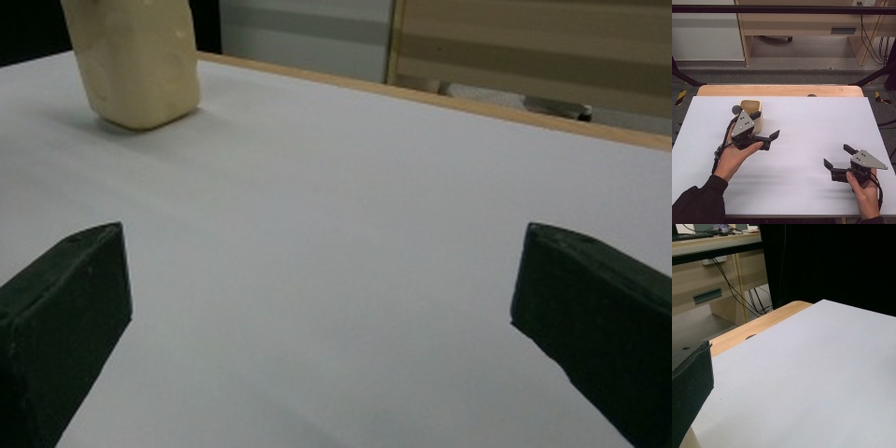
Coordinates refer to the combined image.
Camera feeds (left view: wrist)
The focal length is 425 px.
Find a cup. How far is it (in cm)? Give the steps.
Pixel: (133, 53)
Edges: (77, 58), (193, 44)
Span in pixels = sqrt((193 - 77)^2 + (58 - 44)^2) = 117 px
Physical span: about 9.7 cm
Depth = focal length * physical span / span in pixels = 425 * 9.7 / 117 = 35.2 cm
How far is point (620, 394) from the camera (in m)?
0.067
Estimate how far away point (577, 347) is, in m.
0.074
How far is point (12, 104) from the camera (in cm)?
42.7
